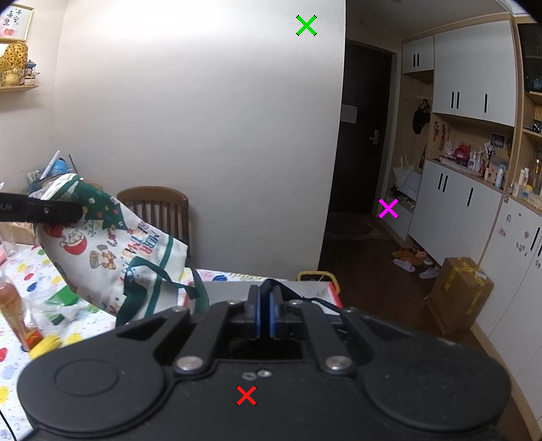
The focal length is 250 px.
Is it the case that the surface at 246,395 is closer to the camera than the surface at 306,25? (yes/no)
Yes
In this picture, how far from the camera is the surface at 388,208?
The range from the camera to the surface at 388,208 is 109.3 inches.
